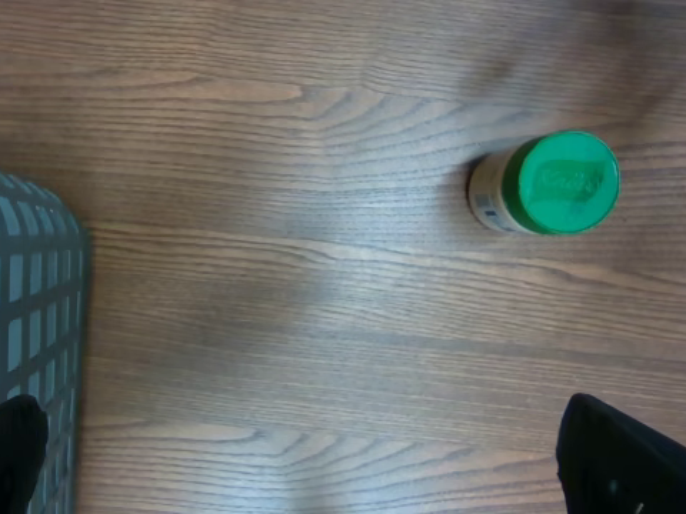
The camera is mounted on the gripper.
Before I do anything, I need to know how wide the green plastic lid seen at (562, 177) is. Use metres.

about 0.070 m

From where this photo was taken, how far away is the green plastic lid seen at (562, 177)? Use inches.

about 11.5 in

